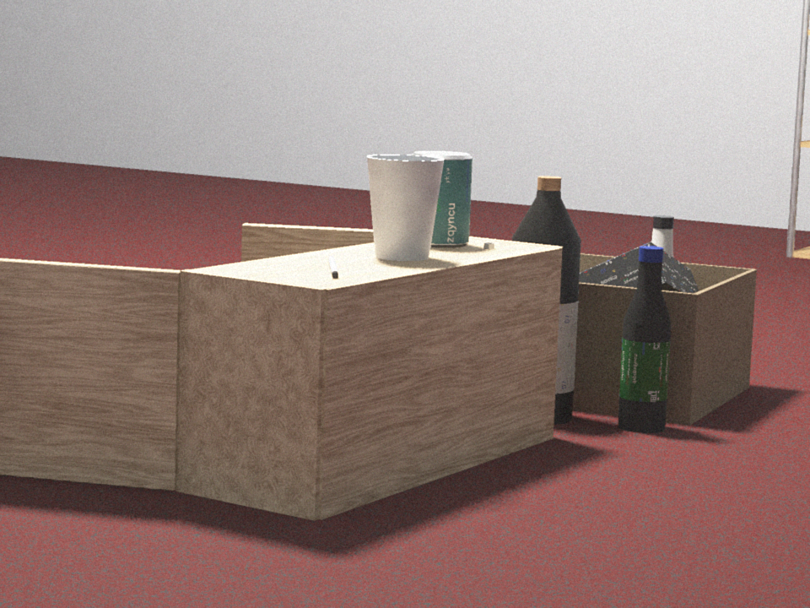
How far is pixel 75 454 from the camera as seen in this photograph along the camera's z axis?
2.04 m

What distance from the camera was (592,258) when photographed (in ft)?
9.13

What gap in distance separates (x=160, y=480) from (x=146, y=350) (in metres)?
0.14

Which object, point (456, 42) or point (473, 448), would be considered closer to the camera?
point (473, 448)

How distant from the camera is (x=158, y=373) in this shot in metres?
2.00

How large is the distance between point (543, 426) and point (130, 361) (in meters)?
0.56

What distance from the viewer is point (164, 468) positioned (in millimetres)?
2015

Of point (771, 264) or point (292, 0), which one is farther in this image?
point (292, 0)

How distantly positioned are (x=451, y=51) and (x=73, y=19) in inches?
53.83

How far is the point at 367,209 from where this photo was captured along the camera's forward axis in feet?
16.22

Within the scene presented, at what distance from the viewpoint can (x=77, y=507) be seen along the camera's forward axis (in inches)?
76.64

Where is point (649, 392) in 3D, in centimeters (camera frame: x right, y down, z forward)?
(30.6, 11.0, 238.4)

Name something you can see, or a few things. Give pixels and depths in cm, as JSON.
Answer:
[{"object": "cup", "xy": [403, 204], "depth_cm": 211.6}]

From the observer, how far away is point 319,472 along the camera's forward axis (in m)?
1.93

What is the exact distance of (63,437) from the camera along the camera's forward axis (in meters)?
2.04

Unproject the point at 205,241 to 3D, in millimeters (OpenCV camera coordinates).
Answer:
(-435, -135, 4155)

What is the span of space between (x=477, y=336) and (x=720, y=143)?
2.88 m

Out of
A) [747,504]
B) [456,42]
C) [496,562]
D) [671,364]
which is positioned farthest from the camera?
[456,42]
